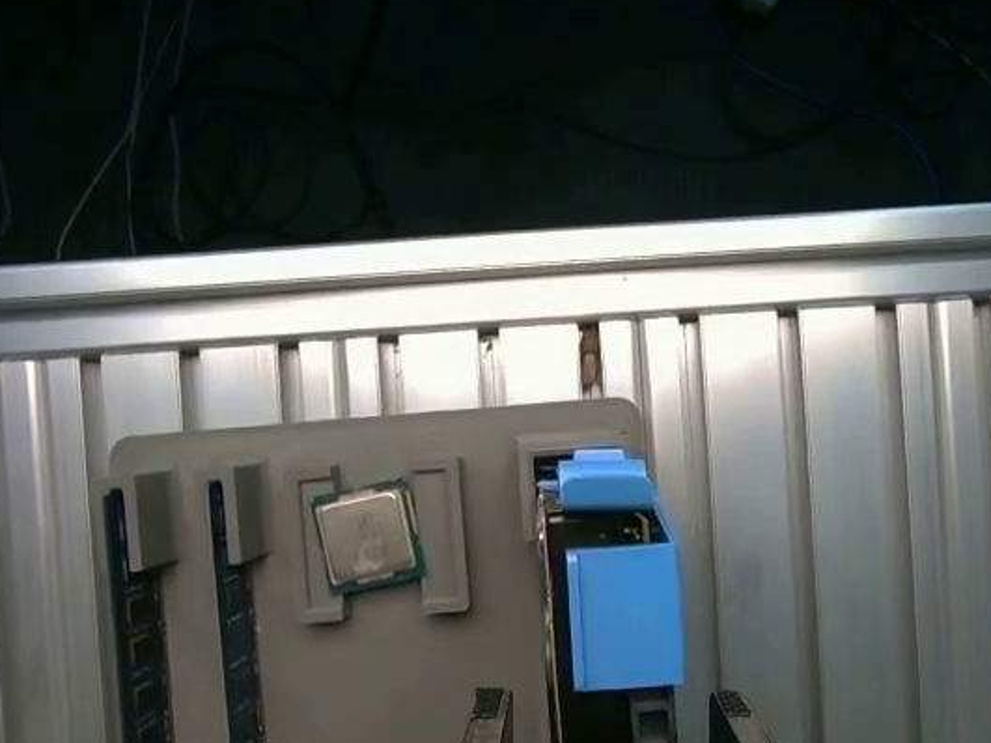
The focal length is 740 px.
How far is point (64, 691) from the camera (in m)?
0.290
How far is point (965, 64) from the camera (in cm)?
110.0
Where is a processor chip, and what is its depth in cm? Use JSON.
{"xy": [368, 525], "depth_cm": 27.2}
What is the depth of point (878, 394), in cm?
29.5
